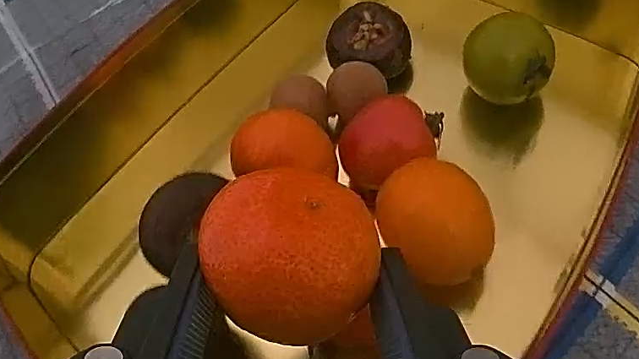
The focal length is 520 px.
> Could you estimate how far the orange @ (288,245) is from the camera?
10.2cm
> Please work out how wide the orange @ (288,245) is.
4.0cm
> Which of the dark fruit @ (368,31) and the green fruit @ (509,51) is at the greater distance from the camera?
The dark fruit
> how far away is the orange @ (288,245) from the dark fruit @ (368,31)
13.0cm
